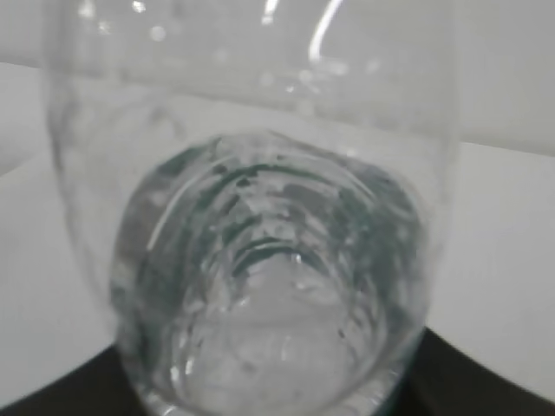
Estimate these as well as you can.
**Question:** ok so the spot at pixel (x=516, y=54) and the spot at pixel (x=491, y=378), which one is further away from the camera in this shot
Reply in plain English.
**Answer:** The spot at pixel (x=516, y=54), I'd say.

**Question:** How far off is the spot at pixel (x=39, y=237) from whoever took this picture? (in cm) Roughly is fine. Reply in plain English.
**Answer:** 32 cm, roughly.

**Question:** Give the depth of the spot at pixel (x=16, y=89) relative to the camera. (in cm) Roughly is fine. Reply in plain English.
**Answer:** 54 cm.

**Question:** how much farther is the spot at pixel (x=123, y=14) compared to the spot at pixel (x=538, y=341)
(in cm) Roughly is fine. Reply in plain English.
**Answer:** Close to 14 cm.

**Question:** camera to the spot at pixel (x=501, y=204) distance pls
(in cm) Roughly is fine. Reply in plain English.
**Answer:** About 36 cm from the camera.

